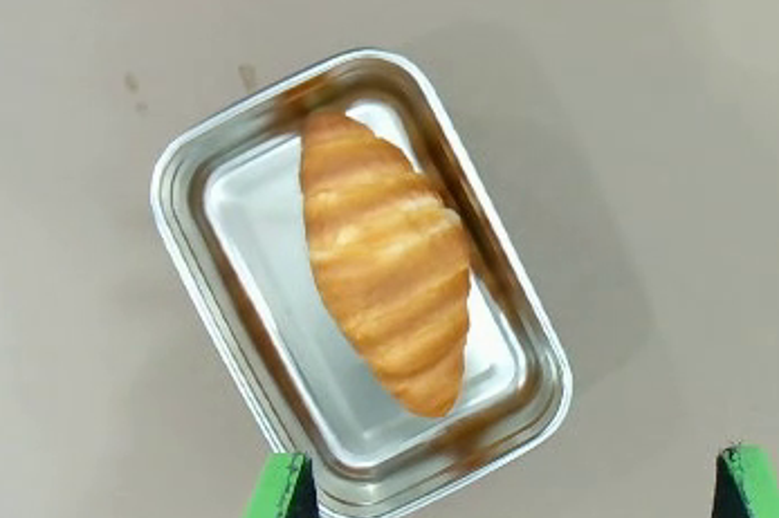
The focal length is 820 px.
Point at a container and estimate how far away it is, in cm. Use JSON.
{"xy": [227, 180], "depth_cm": 37.0}
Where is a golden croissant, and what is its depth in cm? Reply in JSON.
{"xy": [387, 243], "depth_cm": 33.8}
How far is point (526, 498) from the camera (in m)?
0.395
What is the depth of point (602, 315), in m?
0.395
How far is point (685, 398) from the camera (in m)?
0.403
